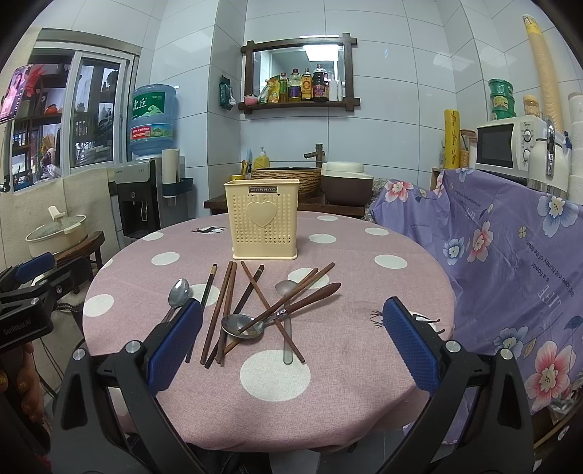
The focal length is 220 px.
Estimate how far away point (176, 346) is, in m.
0.074
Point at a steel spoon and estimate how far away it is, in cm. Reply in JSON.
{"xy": [179, 294], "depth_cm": 29.9}
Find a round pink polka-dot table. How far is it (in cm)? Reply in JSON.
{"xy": [328, 394], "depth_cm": 17.0}
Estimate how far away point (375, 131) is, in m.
1.216
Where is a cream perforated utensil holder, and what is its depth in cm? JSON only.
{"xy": [263, 224], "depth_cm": 42.7}
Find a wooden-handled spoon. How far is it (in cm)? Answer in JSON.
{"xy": [277, 315], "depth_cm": 27.1}
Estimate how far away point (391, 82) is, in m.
1.073
